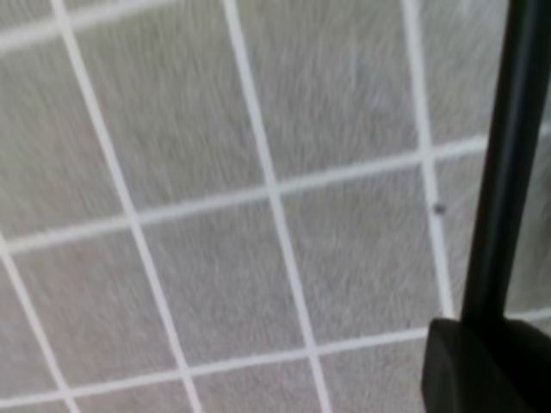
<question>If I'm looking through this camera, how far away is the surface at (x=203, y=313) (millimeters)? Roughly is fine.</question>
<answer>150 mm</answer>
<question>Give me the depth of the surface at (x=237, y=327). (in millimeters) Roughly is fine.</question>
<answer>150 mm</answer>
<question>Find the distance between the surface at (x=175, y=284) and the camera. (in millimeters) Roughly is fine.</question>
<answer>148 mm</answer>
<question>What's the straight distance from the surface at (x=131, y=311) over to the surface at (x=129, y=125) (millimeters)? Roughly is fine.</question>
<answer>54 mm</answer>
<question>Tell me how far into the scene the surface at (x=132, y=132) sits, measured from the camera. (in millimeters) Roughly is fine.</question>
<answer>135 mm</answer>
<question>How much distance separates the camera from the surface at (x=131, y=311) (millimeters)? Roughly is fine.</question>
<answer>151 mm</answer>
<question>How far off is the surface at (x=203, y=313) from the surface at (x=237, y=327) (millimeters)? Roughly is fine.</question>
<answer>10 mm</answer>
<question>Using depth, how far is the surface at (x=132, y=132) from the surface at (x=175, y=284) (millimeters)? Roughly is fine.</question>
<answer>43 mm</answer>
